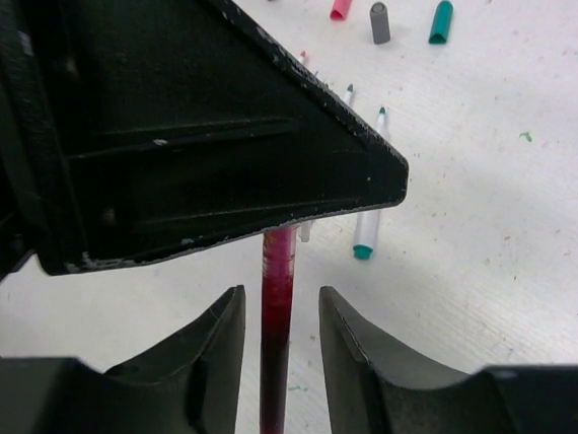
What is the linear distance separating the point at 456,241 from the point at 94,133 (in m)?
0.225

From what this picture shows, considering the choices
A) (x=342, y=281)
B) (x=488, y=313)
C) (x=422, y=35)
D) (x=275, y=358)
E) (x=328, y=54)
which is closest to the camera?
(x=275, y=358)

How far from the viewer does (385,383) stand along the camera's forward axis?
6.2 cm

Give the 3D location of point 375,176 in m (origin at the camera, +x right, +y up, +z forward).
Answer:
(0.021, 0.010, 0.100)

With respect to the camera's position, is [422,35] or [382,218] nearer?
[382,218]

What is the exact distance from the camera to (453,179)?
0.857ft

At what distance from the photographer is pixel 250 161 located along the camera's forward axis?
8.8 centimetres

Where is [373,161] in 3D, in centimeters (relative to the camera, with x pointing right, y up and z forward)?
(2.1, 1.3, 9.8)

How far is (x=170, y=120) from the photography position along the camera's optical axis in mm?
79

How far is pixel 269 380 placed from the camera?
130 mm

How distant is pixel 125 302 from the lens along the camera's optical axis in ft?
1.013

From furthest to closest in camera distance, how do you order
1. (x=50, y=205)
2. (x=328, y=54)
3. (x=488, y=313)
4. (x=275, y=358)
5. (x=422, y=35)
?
1. (x=328, y=54)
2. (x=422, y=35)
3. (x=488, y=313)
4. (x=275, y=358)
5. (x=50, y=205)

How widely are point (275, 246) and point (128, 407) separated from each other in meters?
0.073

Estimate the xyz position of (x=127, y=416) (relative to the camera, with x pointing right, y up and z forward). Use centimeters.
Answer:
(-1.9, -2.3, 4.4)

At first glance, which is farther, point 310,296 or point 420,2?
point 420,2

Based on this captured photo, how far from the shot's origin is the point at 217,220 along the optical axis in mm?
89

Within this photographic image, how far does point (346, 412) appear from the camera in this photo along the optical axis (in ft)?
0.259

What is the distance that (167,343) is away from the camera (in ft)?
0.298

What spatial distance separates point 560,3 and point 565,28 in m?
0.021

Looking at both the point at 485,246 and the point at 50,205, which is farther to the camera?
the point at 485,246

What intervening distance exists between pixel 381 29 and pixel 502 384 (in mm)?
315

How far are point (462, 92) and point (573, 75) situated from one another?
0.066 metres

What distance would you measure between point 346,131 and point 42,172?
63 mm
